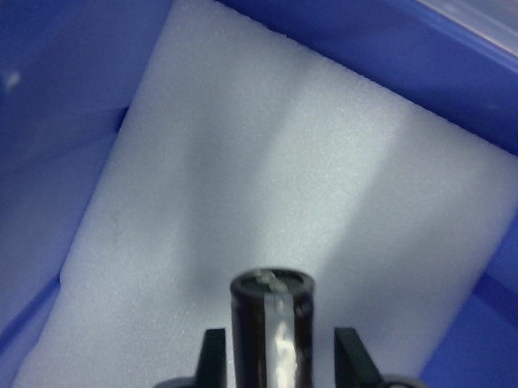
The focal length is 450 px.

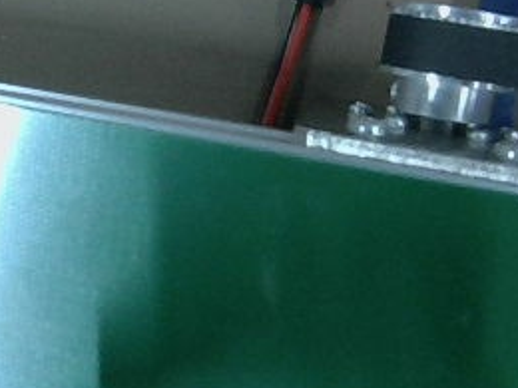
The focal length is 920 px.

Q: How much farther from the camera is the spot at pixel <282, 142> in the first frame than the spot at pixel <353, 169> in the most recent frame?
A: 5.8 cm
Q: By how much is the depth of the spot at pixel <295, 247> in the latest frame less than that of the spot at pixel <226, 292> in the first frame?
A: 6.8 cm
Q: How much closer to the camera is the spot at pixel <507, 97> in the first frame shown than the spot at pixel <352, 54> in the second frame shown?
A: 5.2 cm
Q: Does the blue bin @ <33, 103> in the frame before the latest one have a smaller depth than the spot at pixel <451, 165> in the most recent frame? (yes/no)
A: Yes
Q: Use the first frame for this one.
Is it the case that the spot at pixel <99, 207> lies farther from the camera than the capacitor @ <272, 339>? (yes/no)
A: Yes
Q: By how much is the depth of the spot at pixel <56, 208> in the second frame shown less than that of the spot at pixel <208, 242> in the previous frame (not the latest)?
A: 5.8 cm
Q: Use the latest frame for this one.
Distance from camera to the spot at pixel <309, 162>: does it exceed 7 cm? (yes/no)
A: Yes
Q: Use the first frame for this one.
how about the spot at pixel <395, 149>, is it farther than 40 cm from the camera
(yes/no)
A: No
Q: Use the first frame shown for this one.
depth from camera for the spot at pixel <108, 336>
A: 22.9 cm
